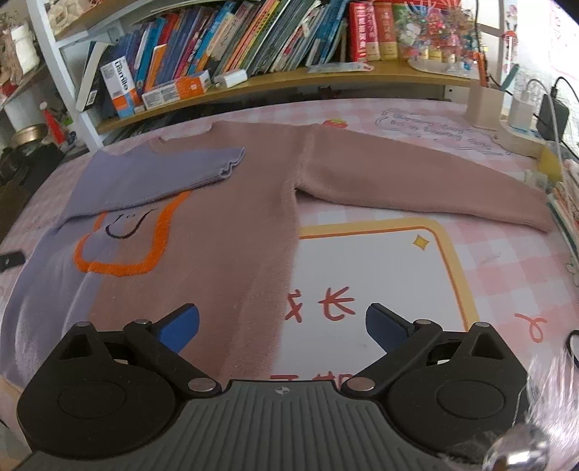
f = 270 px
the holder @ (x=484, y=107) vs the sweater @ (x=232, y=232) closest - the sweater
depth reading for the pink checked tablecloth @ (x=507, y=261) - 7 in
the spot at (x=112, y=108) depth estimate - 21 in
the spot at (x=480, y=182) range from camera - 9 in
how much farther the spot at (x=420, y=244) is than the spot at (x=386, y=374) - 6 in
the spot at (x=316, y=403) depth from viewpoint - 2 in
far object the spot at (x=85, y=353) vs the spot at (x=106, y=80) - the spot at (x=106, y=80)
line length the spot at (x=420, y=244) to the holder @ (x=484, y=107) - 12 in
